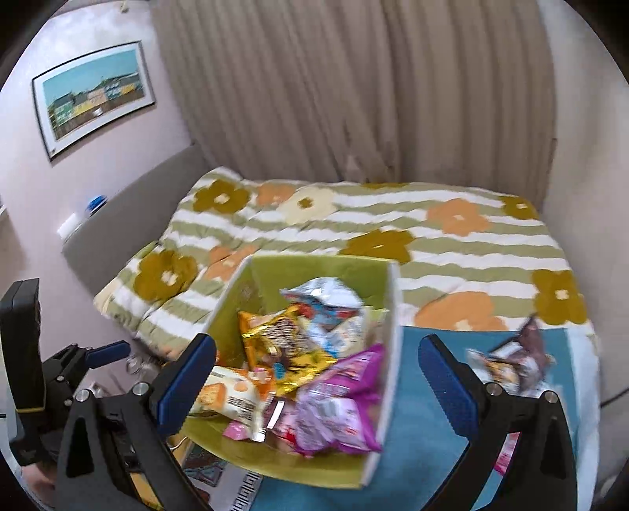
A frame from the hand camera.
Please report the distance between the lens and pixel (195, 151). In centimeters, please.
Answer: The depth is 125.5 cm.
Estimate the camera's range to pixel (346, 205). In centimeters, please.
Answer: It's about 105.8 cm away.
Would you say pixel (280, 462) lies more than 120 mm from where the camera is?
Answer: yes
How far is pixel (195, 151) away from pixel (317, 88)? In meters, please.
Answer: My estimate is 0.835 m.
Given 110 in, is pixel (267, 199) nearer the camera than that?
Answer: yes
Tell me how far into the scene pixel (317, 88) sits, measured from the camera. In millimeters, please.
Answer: 944 mm.
